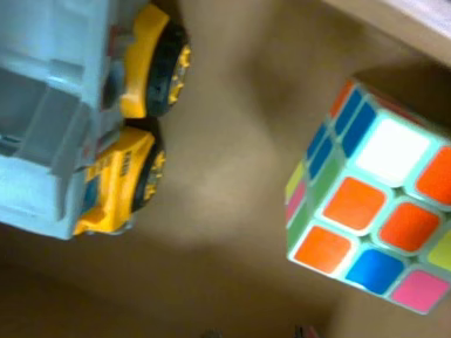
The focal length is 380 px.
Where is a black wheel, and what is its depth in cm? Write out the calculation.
Location: (171, 59)
Edge pixels: (153, 115), (181, 27)
Span in the image = sqrt((181 - 153)^2 + (115 - 27)^2) = 92 px
Physical span: about 3.1 cm
Depth = focal length * physical span / span in the image = 380 * 3.1 / 92 = 12.8 cm
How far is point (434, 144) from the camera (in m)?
0.105
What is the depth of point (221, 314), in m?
0.214
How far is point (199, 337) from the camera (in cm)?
22.2
